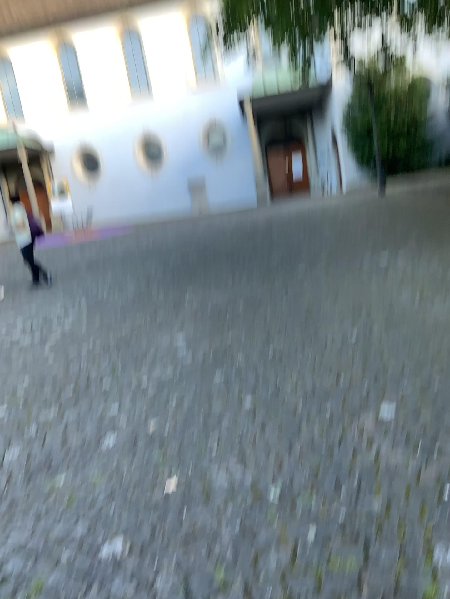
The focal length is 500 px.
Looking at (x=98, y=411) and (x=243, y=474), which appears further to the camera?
(x=98, y=411)

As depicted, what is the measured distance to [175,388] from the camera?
2.91 metres

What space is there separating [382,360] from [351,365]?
0.16 metres

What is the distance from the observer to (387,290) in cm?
380

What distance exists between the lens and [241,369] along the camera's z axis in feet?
9.76

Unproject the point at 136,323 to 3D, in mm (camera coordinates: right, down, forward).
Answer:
(-746, 254, 4254)

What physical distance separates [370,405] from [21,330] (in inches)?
138

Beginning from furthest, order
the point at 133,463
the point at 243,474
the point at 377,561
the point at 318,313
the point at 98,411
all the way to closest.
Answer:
the point at 318,313 → the point at 98,411 → the point at 133,463 → the point at 243,474 → the point at 377,561

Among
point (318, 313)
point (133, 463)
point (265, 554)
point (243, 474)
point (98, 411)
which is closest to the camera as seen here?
point (265, 554)

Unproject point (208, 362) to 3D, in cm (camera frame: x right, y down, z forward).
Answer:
(-10, 44, 317)

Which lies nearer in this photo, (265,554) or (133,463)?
(265,554)

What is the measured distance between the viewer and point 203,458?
84.9 inches

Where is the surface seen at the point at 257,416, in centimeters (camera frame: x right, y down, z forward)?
(16, 59, 241)

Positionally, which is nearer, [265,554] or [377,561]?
[377,561]

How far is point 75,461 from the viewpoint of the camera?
2375mm

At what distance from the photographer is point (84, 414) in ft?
9.29

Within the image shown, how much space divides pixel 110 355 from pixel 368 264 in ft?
8.03

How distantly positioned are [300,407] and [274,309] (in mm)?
1582

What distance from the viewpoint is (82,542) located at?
1.80 m

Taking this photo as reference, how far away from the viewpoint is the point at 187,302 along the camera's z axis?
4566mm

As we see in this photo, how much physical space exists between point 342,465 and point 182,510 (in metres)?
0.62

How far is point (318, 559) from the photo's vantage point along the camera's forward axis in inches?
59.6

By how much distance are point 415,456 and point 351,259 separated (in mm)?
3165
